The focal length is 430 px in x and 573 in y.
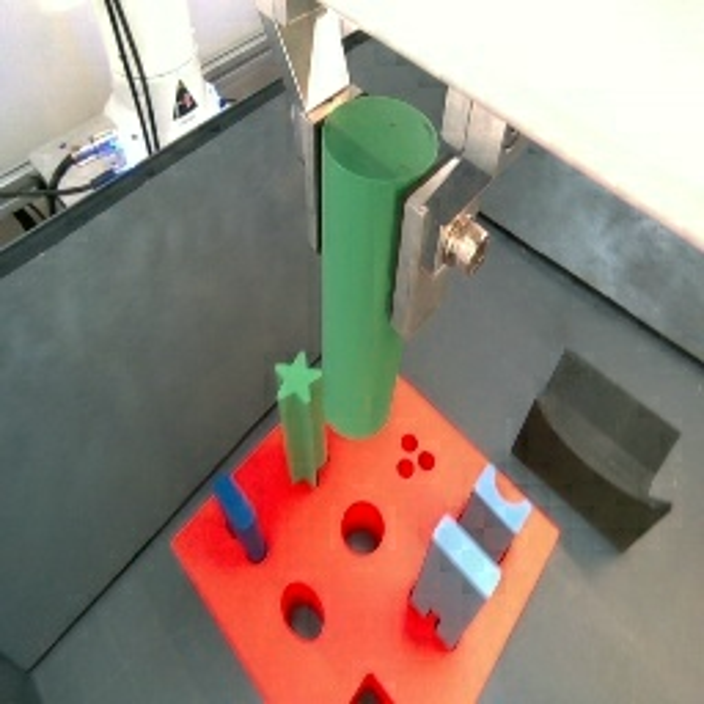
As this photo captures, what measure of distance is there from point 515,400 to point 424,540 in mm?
192

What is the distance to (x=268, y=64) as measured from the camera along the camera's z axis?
3.183 feet

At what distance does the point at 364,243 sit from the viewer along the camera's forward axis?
13.4 cm

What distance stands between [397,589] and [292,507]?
10.0 centimetres

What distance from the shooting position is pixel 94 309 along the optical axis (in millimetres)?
371

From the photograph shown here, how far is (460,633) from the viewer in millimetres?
290

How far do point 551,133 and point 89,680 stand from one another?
43.3 cm

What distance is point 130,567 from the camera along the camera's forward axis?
15.40 inches

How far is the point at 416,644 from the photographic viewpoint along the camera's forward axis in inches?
12.48

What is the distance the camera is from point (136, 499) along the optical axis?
1.279 feet

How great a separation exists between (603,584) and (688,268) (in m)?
0.309

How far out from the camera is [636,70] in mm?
62

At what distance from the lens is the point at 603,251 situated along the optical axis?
1.772 feet

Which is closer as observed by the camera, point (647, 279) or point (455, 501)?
point (455, 501)

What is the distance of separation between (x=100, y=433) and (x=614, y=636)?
1.520 ft

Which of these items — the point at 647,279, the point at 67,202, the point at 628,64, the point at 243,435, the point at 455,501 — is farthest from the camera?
the point at 67,202

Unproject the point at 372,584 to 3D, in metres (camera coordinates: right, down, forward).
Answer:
(0.023, 0.135, 0.338)

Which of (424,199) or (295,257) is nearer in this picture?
(424,199)

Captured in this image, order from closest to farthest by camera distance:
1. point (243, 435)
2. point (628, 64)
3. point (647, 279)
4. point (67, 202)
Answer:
point (628, 64)
point (243, 435)
point (647, 279)
point (67, 202)

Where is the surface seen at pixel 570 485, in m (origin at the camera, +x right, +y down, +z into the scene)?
(0.216, 0.093, 0.407)

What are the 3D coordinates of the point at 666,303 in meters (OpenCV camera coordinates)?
(0.385, -0.046, 0.508)

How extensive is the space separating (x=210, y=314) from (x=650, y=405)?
0.482 metres

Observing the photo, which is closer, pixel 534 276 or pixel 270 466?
pixel 270 466
